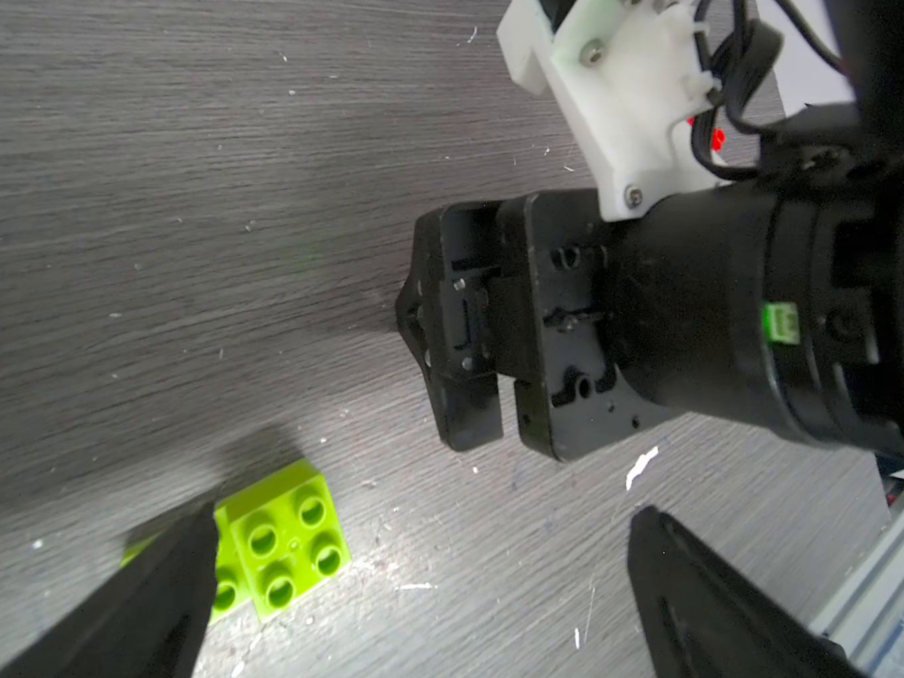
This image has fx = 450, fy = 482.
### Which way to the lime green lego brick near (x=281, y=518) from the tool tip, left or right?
Left

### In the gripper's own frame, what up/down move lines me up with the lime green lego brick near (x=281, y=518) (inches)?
Down 1.5 inches

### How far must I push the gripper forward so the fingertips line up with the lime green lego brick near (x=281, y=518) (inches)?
1.4 inches

